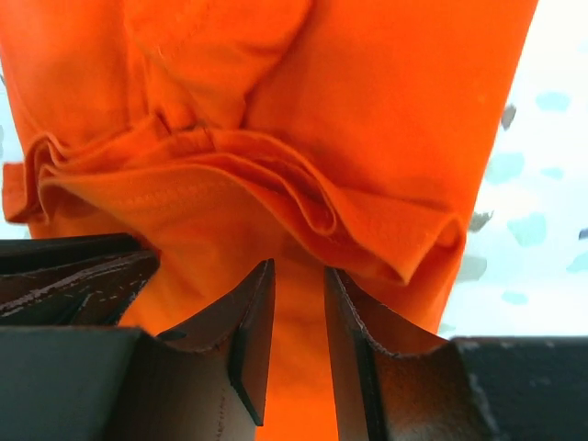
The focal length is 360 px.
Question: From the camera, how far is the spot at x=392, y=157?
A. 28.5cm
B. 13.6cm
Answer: B

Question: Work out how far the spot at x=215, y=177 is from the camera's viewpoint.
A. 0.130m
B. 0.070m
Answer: A

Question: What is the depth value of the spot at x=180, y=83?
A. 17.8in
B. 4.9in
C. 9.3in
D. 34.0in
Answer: B

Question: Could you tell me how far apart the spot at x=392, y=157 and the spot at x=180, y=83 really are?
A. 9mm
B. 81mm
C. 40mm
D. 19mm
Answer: B

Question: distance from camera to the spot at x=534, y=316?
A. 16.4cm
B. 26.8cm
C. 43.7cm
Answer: A

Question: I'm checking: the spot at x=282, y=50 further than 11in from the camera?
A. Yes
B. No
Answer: B

